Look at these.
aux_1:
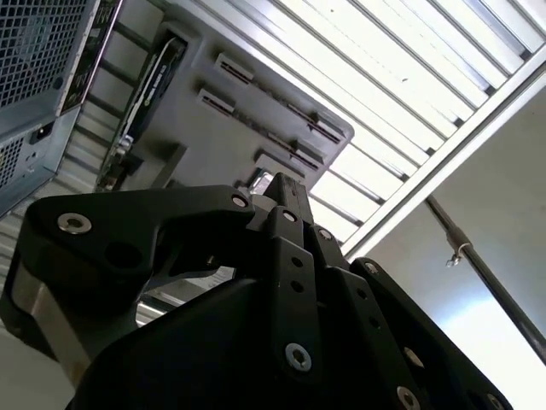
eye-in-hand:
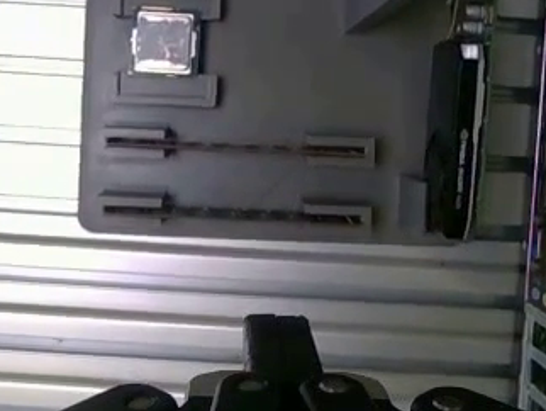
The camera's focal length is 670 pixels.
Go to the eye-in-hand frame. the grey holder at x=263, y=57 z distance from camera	369mm
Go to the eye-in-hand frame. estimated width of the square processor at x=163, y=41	36mm
